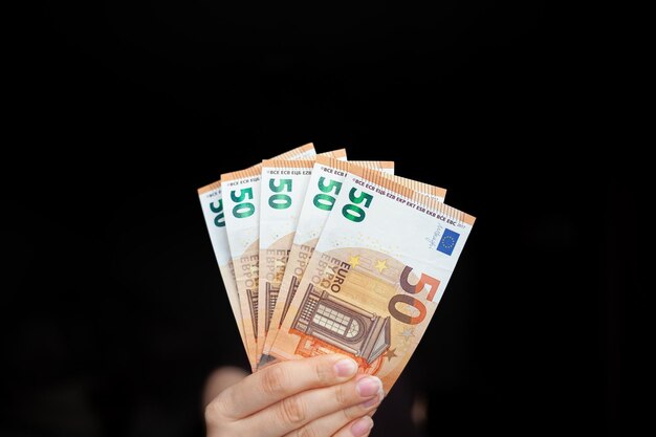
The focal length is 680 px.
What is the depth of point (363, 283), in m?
0.38
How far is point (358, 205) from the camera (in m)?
0.38
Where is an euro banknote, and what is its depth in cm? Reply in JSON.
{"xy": [374, 275], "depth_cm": 38.0}
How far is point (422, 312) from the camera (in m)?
0.38
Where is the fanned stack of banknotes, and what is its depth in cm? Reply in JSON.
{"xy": [332, 258], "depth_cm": 37.9}
